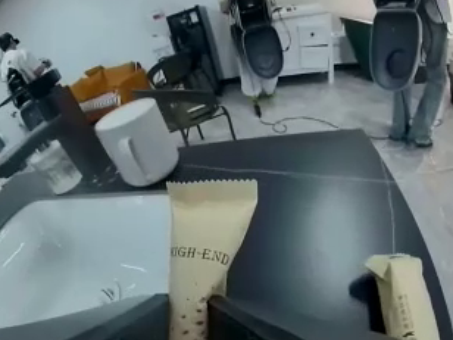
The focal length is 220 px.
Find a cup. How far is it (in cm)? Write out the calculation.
Location: (136, 137)
Endpoints: (110, 158), (167, 130)
Apparent size = sqrt((167 - 110)**2 + (158 - 130)**2) = 64 px
True size ~ 7.8 cm
Depth = focal length * true size / apparent size = 220 * 7.8 / 64 = 26.8 cm
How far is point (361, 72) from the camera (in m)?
2.078
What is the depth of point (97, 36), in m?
2.626
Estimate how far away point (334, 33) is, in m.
1.933
